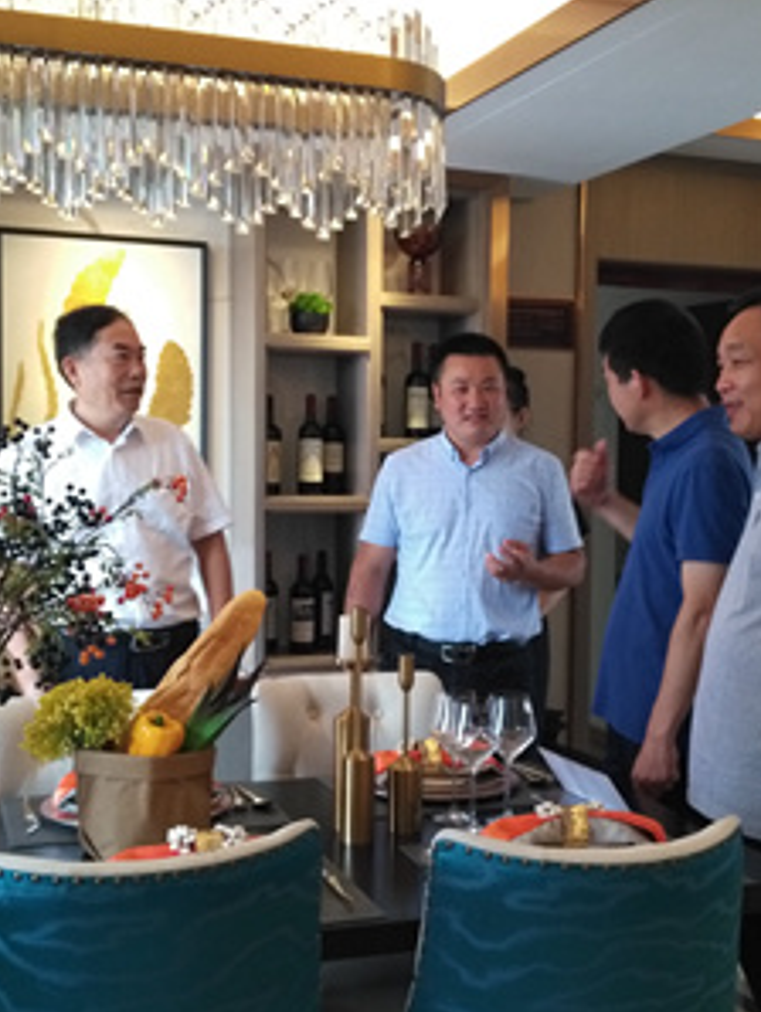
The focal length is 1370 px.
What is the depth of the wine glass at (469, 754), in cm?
226.7
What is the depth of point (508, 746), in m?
2.314
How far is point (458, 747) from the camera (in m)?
2.397
